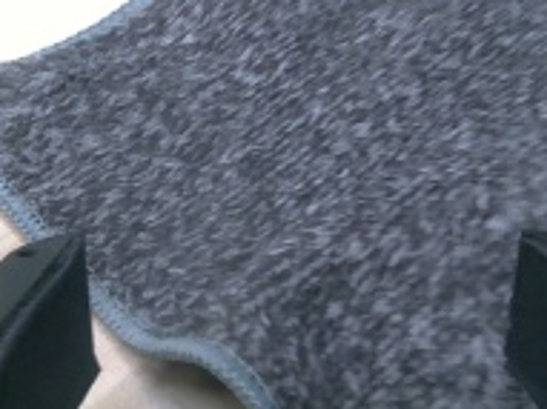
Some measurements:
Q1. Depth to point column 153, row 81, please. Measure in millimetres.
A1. I'd say 165 mm.

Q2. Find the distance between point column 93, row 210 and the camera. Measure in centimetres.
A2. Maybe 13.3 cm.

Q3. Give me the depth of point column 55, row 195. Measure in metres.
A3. Point column 55, row 195 sits about 0.136 m away.

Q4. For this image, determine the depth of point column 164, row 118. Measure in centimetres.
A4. It's roughly 15.6 cm from the lens.

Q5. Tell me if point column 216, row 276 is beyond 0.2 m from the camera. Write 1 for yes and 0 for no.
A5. 0

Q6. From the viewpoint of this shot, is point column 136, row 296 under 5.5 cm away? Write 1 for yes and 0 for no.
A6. 0

